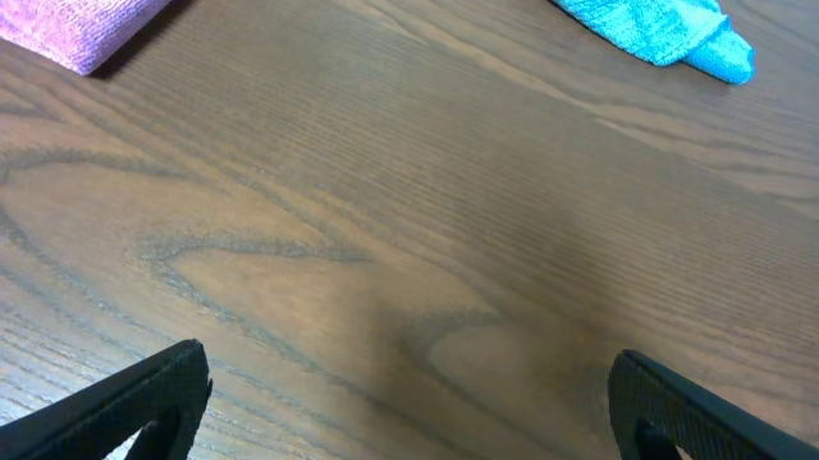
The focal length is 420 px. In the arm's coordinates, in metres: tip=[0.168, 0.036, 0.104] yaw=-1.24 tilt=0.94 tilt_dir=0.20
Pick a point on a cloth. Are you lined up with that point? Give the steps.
Cloth: at (74, 31)
Going straight down, the gripper lands at: (363, 417)
Error right in the picture ≈ -0.177 m
Error up in the picture ≈ 0.194 m
Picture right, in the arm's axes = (cos(yaw), sin(yaw)) = (cos(-1.24), sin(-1.24)) = (0.325, -0.946)
Picture up, in the arm's axes = (-sin(yaw), cos(yaw)) = (0.946, 0.325)
Move = error right * picture right + error up * picture up = -0.177 * (0.325, -0.946) + 0.194 * (0.946, 0.325) = (0.126, 0.230) m
Goal = tip + move = (0.168, 0.036) + (0.126, 0.230) = (0.294, 0.266) m
Length of the move = sqrt(0.126^2 + 0.230^2) = 0.262 m
Lined up (within 0.02 m)? 0.262 >= 0.02, so no
